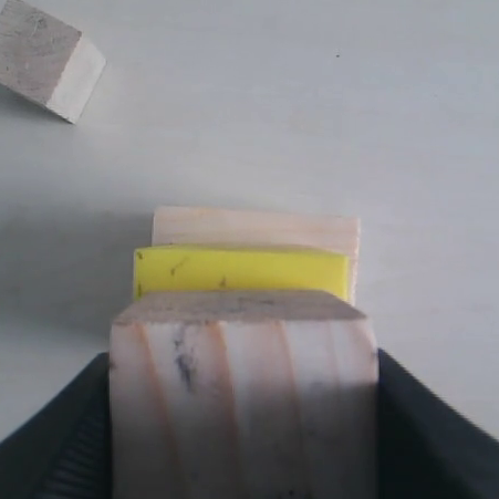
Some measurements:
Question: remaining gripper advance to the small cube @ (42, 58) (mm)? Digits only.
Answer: 160

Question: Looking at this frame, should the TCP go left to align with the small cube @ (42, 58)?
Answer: yes

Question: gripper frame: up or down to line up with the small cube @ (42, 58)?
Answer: up

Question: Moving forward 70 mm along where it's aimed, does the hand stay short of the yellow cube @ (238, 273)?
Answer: no

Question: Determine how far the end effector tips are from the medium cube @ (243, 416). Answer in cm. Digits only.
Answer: 2.2

